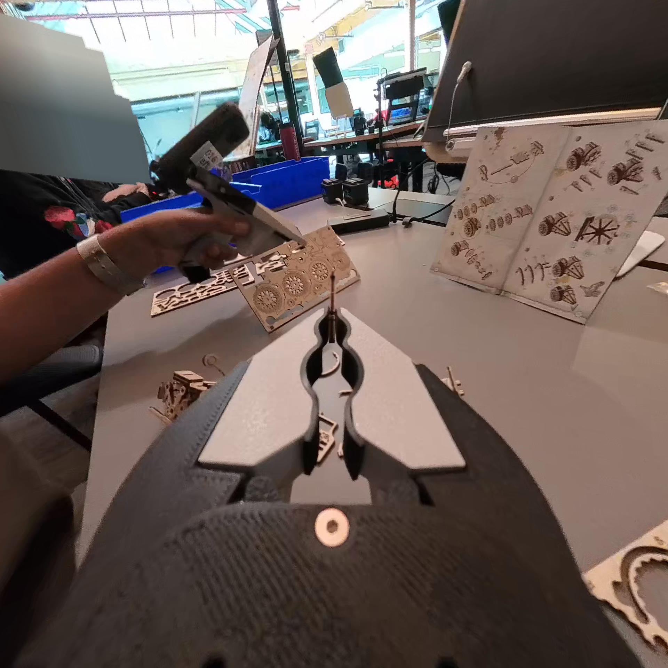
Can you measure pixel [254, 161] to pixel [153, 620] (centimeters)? approximately 121.1 cm
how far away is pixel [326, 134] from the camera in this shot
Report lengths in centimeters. approximately 399.1 cm
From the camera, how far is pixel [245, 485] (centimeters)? approximately 6.1 cm
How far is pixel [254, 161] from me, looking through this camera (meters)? approximately 1.016 m
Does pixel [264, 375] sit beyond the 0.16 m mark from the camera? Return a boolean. false
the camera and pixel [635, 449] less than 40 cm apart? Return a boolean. true
